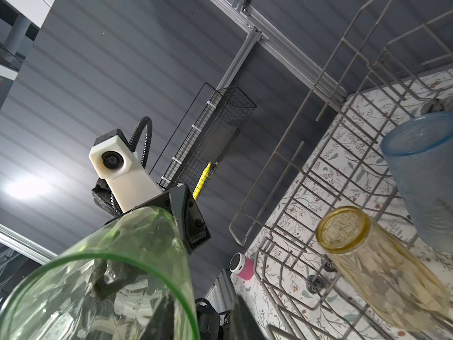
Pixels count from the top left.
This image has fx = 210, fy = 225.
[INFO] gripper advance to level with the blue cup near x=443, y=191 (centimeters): 12.8
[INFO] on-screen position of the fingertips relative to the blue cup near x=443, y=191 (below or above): below
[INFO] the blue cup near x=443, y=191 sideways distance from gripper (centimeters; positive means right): 25.2
